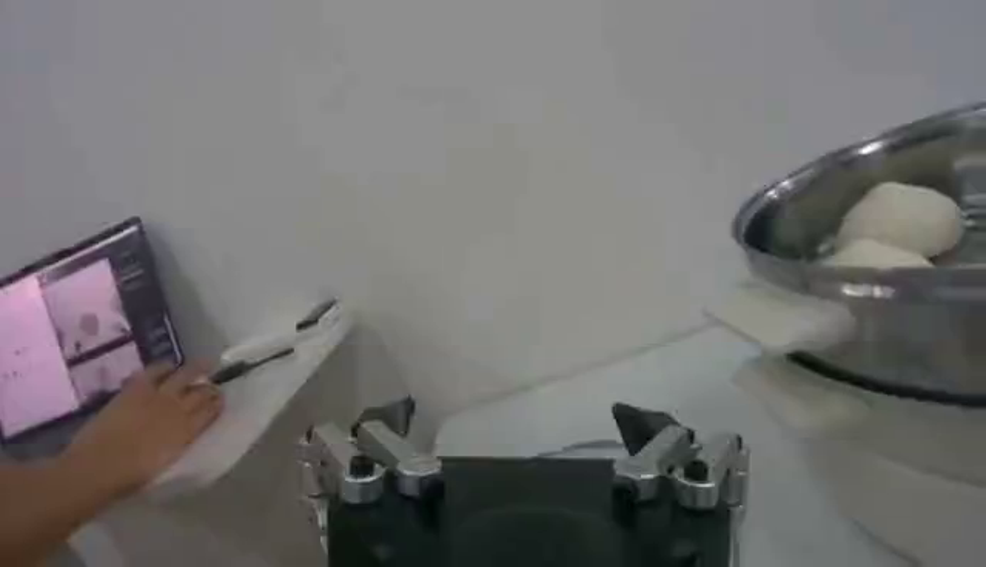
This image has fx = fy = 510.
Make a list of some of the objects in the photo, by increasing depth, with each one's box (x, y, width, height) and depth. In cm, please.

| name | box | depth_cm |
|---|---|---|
| metal bowl | [733, 103, 253, 304] | 24.0 |
| white dough ball | [821, 239, 111, 31] | 31.0 |
| white dough ball | [837, 182, 127, 75] | 35.4 |
| laptop | [0, 217, 183, 242] | 77.5 |

